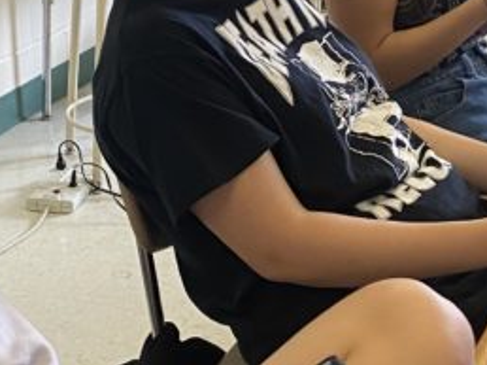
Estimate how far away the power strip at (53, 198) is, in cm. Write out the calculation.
Opposite edges: (27, 198), (88, 196)
Real size ≈ 15.0 cm
Size in pixels = sqrt((88 - 27)^2 + (198 - 196)^2) = 61 px
Focal length ≈ 1470 px
Distance = focal length * real size / size in pixels = 1470 * 15.0 / 61 = 361.5 cm
